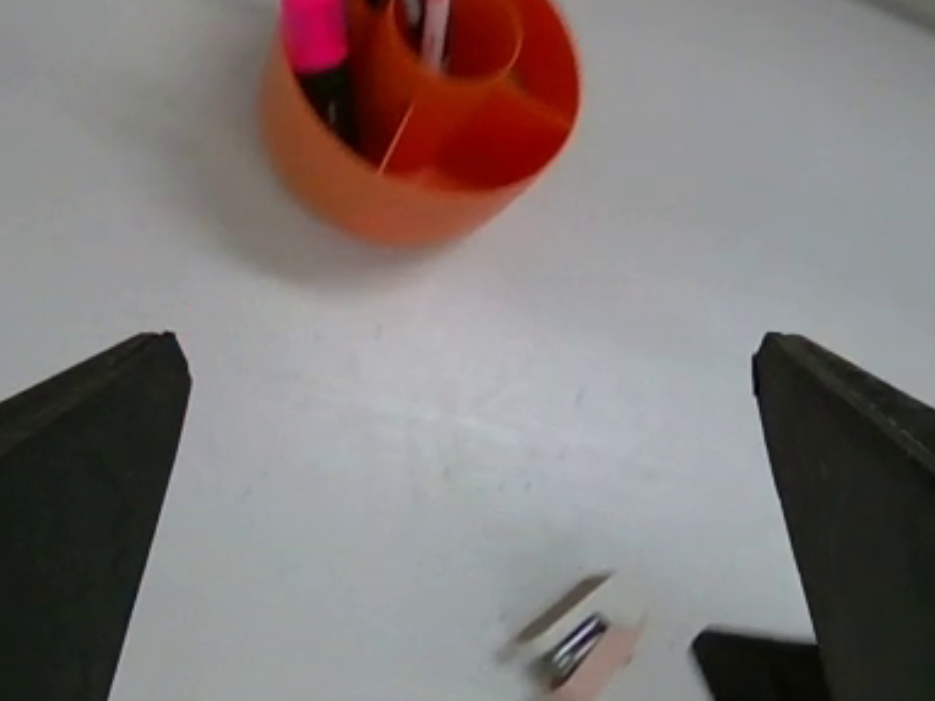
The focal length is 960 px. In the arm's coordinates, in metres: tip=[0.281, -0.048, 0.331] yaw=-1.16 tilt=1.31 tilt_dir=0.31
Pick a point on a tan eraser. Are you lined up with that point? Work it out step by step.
Tan eraser: at (579, 692)
Where the gripper would land if it went straight down: (228, 546)
Gap right in the image ~ 0.164 m
Gap up in the image ~ -0.062 m
Image right, in the arm's axes = (cos(yaw), sin(yaw)) = (cos(-1.16), sin(-1.16)) = (0.399, -0.917)
Image up, in the arm's axes = (-sin(yaw), cos(yaw)) = (0.917, 0.399)
Move = gap right * image right + gap up * image up = 0.164 * (0.399, -0.917) + (-0.062) * (0.917, 0.399) = (0.009, -0.175) m
Target = tip + move = (0.281, -0.048) + (0.009, -0.175) = (0.290, -0.223) m
Length of the move = sqrt(0.009**2 + (-0.175)**2) = 0.175 m
Lined up (within 0.02 m)? 0.175 >= 0.02, so no
